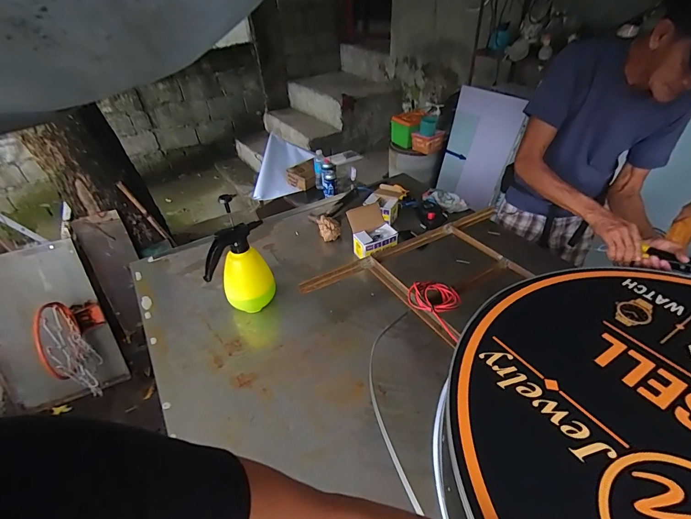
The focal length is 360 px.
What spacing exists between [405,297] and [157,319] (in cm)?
73.3

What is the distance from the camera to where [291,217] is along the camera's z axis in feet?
4.89

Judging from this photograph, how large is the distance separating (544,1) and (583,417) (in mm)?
2100

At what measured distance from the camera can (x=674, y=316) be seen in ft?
2.56

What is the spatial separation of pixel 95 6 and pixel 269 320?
2.653ft

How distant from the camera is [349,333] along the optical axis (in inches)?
38.83

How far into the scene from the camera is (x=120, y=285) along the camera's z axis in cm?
188.8

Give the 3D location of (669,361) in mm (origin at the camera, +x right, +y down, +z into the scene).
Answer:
(619, 195, 692)

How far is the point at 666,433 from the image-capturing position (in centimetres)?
58.7

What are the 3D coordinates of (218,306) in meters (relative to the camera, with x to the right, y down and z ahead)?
(-0.391, 0.146, 1.111)

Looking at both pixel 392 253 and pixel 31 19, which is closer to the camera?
pixel 31 19

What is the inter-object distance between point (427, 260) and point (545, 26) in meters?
1.67

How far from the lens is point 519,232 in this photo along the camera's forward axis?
55.46 inches

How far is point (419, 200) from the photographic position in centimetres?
147.9

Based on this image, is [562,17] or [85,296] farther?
[562,17]

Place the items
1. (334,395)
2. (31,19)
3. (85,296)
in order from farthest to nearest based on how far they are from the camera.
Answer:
(85,296) > (334,395) > (31,19)

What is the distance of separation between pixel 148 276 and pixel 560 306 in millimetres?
1275

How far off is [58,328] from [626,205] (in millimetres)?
2208

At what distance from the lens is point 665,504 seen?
0.51 meters

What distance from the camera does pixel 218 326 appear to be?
1.03 meters

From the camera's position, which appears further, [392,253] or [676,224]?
[676,224]

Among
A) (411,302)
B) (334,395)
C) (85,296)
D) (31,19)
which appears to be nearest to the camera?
(31,19)

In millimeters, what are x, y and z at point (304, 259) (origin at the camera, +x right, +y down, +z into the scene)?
(-149, 0, 1302)
